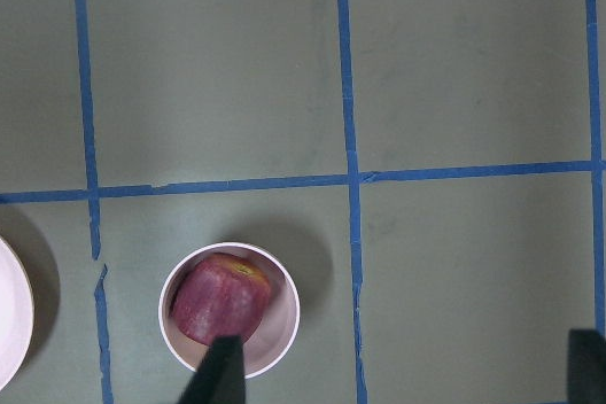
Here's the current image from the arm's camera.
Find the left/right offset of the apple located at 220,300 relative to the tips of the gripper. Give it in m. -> 0.138 left
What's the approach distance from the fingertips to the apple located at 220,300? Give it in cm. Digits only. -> 29.2
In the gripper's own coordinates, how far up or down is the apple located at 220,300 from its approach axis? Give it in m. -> 0.101 down
